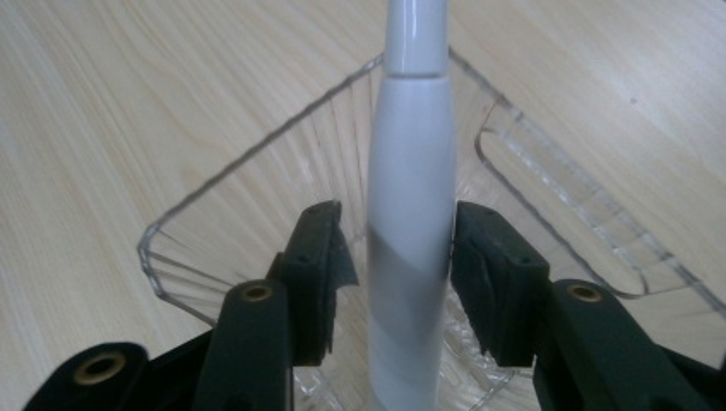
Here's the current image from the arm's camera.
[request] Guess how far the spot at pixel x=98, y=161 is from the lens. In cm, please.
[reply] 21.3 cm
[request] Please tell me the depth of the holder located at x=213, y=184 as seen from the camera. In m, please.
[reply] 0.206 m
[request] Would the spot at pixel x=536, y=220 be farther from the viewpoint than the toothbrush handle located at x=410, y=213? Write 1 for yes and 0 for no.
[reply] 1
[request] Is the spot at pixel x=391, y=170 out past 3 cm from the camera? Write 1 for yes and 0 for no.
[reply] 1
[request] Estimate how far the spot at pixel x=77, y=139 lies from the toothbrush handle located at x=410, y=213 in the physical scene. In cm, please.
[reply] 22.9 cm
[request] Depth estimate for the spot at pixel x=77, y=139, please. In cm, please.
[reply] 21.8 cm
